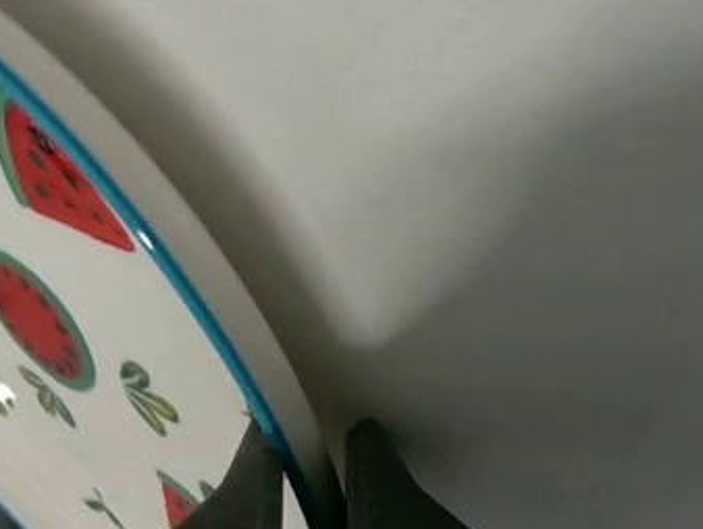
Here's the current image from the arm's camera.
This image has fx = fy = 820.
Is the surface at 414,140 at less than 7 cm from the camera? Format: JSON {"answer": false}
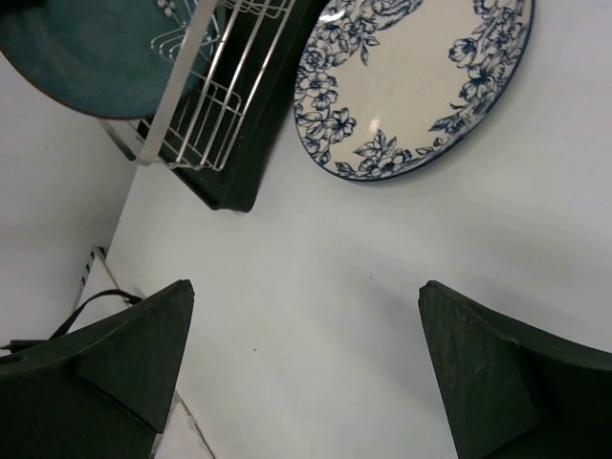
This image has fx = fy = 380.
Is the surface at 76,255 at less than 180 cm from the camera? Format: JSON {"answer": true}
